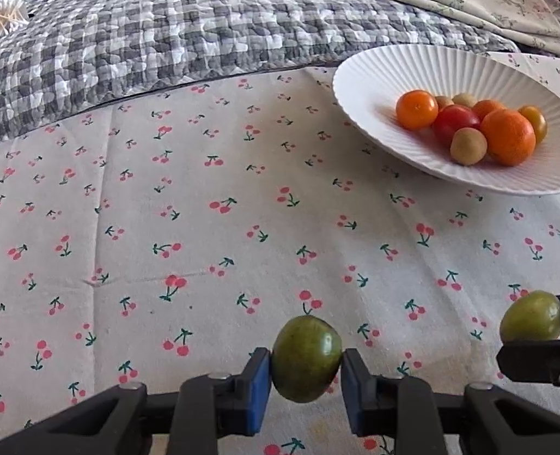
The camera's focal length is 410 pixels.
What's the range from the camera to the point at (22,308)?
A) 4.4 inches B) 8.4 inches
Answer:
B) 8.4 inches
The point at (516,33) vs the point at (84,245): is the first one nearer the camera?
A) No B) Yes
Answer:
A) No
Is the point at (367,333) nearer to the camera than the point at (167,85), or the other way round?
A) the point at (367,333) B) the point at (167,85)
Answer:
A) the point at (367,333)
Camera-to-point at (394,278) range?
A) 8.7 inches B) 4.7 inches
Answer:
A) 8.7 inches
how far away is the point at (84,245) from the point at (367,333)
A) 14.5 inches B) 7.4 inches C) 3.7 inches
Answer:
B) 7.4 inches
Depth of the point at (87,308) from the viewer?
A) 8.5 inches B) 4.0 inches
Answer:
A) 8.5 inches
